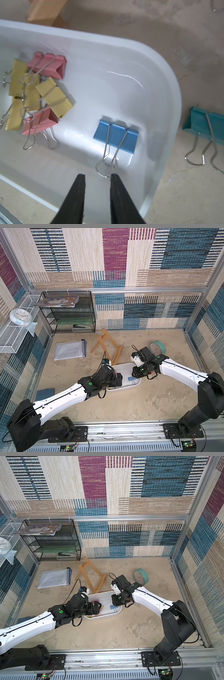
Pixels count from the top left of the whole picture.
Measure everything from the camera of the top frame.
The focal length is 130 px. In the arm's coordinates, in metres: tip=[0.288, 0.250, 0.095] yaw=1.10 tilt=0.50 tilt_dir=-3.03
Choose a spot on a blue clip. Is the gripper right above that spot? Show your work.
Blue clip: at (116, 136)
Spot straight below the gripper: (114, 147)
Offset right in the picture ≈ 0.003 m
Offset up in the picture ≈ 0.018 m
Picture right, in the arm's axes = (cos(yaw), sin(yaw)) = (cos(1.10), sin(1.10)) = (0.454, 0.891)
Picture up, in the arm's axes = (-sin(yaw), cos(yaw)) = (-0.891, 0.454)
Move = offset right × picture right + offset up × picture up = 0.003 × (0.454, 0.891) + 0.018 × (-0.891, 0.454) = (-0.015, 0.011) m
Target = tip + move = (0.288, 0.250) + (-0.015, 0.011) = (0.273, 0.261) m
Length of the move = √((-0.015)² + 0.011²) = 0.019 m
Lined up (within 0.02 m)? 0.019 < 0.02, so yes
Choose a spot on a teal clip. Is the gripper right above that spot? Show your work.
Teal clip: at (216, 127)
Spot straight below the gripper: (114, 147)
Offset right in the picture ≈ 0.104 m
Offset up in the picture ≈ 0.035 m
Picture right, in the arm's axes = (cos(yaw), sin(yaw)) = (cos(1.10), sin(1.10)) = (0.454, 0.891)
Picture up, in the arm's axes = (-sin(yaw), cos(yaw)) = (-0.891, 0.454)
Move = offset right × picture right + offset up × picture up = 0.104 × (0.454, 0.891) + 0.035 × (-0.891, 0.454) = (0.016, 0.109) m
Target = tip + move = (0.288, 0.250) + (0.016, 0.109) = (0.304, 0.359) m
Length of the move = √(0.016² + 0.109²) = 0.110 m
Lined up (within 0.02 m)? 0.110 ≥ 0.02, so no
